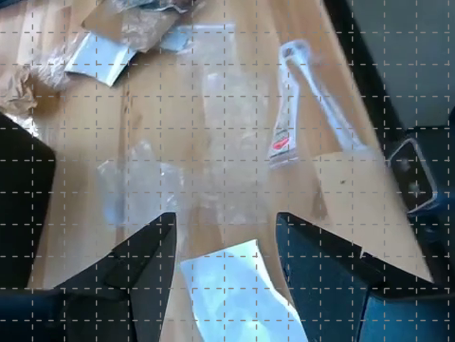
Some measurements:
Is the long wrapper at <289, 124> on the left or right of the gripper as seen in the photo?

Right.

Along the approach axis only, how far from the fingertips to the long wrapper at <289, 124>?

18.1 cm.

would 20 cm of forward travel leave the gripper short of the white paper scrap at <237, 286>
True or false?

False.

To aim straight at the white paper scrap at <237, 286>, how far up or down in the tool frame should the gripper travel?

11.0 cm down.

